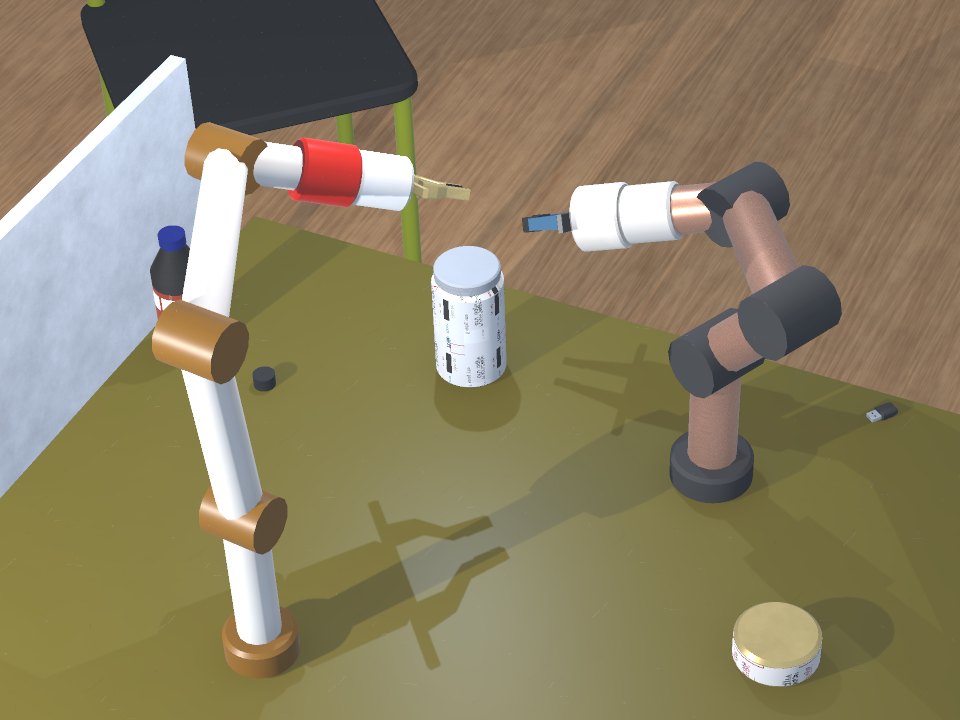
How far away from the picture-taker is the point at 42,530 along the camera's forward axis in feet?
7.664

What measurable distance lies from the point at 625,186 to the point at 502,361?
24.8cm

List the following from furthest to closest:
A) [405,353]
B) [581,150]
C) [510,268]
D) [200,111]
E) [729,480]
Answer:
[581,150], [510,268], [200,111], [405,353], [729,480]

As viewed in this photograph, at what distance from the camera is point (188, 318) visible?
1889 millimetres

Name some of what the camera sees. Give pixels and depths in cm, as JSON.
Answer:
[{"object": "jar", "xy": [469, 316], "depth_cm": 240.7}, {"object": "can", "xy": [777, 644], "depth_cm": 213.9}]

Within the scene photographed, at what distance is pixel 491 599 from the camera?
224.2 centimetres

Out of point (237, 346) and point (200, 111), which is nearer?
point (237, 346)

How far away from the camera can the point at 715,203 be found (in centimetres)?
230.6

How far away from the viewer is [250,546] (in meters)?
2.049

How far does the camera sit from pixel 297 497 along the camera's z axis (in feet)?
7.745

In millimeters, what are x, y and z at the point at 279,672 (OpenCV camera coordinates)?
(-194, 303, 2171)

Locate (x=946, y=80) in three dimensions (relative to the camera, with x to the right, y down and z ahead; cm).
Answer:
(84.8, -50.8, 407.0)

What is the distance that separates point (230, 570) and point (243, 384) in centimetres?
43.1

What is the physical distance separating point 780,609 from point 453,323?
1.614 feet

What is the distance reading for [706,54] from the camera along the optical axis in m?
4.158

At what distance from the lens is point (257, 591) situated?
211.2 centimetres

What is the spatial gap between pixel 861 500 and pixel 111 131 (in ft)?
3.048

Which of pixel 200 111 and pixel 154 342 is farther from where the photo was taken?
pixel 200 111
